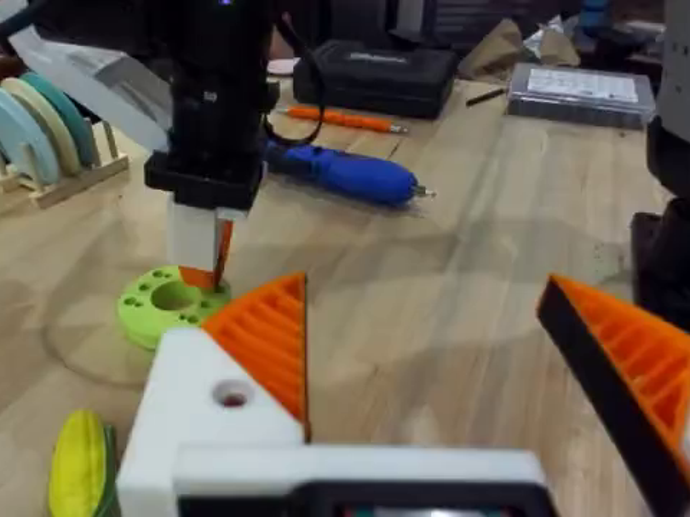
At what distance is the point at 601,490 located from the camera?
1.040 ft

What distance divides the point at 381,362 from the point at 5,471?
254 millimetres

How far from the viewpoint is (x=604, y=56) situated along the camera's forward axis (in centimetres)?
153.6

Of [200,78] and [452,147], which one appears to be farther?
[452,147]

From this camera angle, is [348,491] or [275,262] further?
[275,262]

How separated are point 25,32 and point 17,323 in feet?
0.74

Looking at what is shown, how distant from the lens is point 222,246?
0.37 m

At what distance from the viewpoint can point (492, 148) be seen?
2.343 feet

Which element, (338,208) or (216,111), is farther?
(338,208)

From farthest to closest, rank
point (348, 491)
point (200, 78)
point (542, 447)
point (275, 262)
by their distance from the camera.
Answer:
point (275, 262)
point (542, 447)
point (200, 78)
point (348, 491)

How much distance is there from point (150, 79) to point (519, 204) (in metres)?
0.41

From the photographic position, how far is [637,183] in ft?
2.12

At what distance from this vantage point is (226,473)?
0.12 meters

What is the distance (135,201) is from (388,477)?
0.52 meters

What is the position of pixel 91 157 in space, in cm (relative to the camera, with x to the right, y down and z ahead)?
(-28.9, -11.5, 57.5)

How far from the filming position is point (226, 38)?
26.5 centimetres

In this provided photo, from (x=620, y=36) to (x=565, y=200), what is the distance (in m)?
1.20

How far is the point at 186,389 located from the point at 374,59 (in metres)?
0.78

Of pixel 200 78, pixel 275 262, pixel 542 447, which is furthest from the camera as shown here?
pixel 275 262

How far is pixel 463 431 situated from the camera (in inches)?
13.57

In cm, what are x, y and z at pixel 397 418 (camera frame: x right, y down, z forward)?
(3.4, 10.6, 35.0)

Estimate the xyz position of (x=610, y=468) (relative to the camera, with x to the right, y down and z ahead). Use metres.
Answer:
(0.159, 0.127, 0.329)

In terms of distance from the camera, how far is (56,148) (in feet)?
1.74
